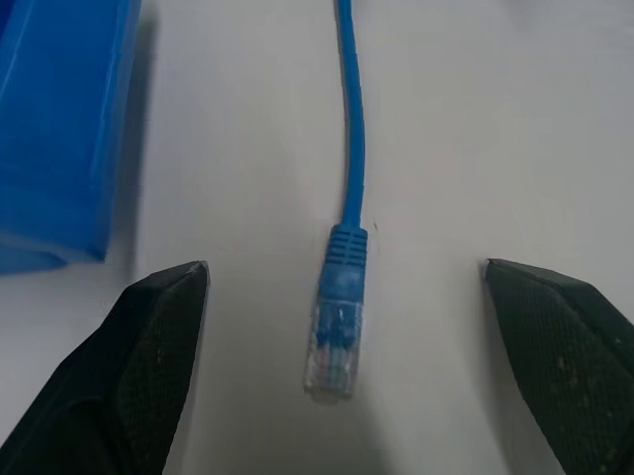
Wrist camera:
which one is more distant the surface at 142,199 or the surface at 441,393
Answer in a sentence. Answer: It's the surface at 142,199.
Which one is closer to the lens, the surface at 264,290 or the surface at 577,282, in this image? Tell me briefly. Answer: The surface at 577,282, I think.
Could you estimate how far the surface at 388,453 is from the camera? Tell me briefly. Answer: Maybe 87 millimetres.
More than 40 millimetres between the camera and the surface at 99,195? Return a boolean. Answer: true
what is distance of the surface at 104,231 to the camera
Tell me briefly. Answer: Roughly 91 millimetres.
Measure the surface at 441,393 to the surface at 99,195, straight line. Tell me briefly. Answer: Straight line: 89 millimetres.
